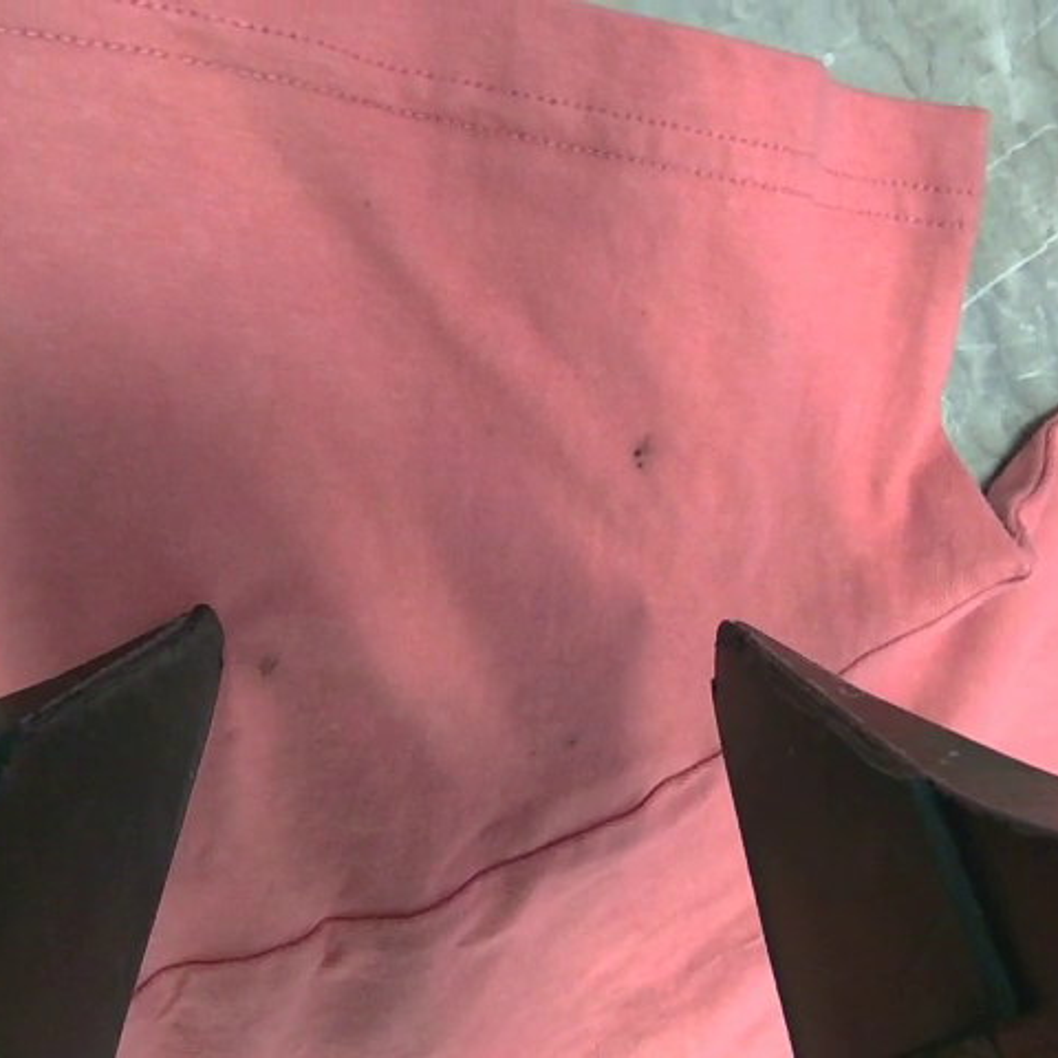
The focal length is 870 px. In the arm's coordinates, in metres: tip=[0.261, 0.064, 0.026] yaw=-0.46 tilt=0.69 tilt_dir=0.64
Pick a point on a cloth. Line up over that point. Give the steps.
Cloth: at (483, 347)
Where the gripper would land: (434, 603)
Offset right in the picture ≈ 0.009 m
Offset up in the picture ≈ 0.048 m
Picture right, in the arm's axes = (cos(yaw), sin(yaw)) = (cos(-0.46), sin(-0.46)) = (0.896, -0.444)
Picture up, in the arm's axes = (-sin(yaw), cos(yaw)) = (0.444, 0.896)
Move = offset right × picture right + offset up × picture up = 0.009 × (0.896, -0.444) + 0.048 × (0.444, 0.896) = (0.029, 0.039) m
New position = tip + move = (0.261, 0.064) + (0.029, 0.039) = (0.290, 0.103) m
Length of the move = √(0.029² + 0.039²) = 0.049 m
Lined up already (within 0.02 m)? 0.049 ≥ 0.02, so no
